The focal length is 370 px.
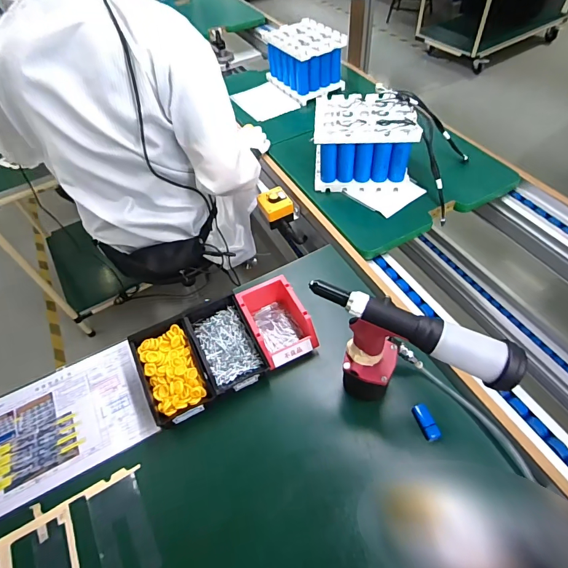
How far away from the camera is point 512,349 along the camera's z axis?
0.454 m

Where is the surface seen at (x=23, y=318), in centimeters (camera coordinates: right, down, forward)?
(-152.8, 20.0, 221.4)

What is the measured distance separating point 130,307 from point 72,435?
1.095m

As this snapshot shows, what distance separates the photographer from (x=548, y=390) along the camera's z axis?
1.074 metres

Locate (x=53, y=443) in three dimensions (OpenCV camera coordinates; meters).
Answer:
(-0.400, 0.277, 0.655)

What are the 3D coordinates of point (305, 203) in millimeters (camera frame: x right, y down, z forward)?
(56, -204, 941)

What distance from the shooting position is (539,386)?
1104 mm

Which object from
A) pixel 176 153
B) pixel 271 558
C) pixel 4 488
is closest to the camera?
pixel 271 558

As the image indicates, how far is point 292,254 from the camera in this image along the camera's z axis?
1.259 meters

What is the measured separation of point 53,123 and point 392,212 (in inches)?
30.13

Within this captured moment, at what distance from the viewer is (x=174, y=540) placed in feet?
1.839

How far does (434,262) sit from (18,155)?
127.2cm

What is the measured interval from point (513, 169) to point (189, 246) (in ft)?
2.809

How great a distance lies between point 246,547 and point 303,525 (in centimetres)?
9.1

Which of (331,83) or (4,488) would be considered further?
(331,83)

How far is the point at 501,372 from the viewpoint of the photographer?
0.451m

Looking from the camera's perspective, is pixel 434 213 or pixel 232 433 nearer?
pixel 232 433

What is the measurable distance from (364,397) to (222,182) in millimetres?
508

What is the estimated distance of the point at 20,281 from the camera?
7.268ft

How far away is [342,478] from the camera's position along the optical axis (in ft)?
2.027

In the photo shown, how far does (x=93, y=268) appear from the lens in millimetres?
1614

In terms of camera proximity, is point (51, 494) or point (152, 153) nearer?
point (51, 494)

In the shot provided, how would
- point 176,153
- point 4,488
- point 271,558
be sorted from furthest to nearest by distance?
1. point 176,153
2. point 4,488
3. point 271,558
